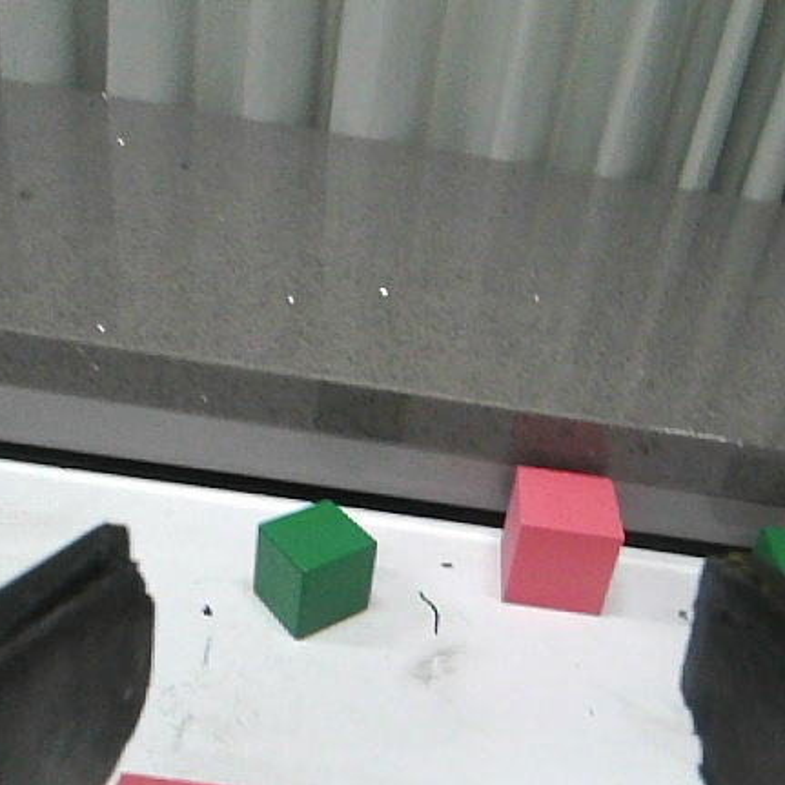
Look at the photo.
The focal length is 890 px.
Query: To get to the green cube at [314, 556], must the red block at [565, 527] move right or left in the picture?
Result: left
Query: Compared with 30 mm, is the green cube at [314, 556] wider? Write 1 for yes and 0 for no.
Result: 1
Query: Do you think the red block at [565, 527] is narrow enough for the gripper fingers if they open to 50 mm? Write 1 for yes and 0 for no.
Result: 0
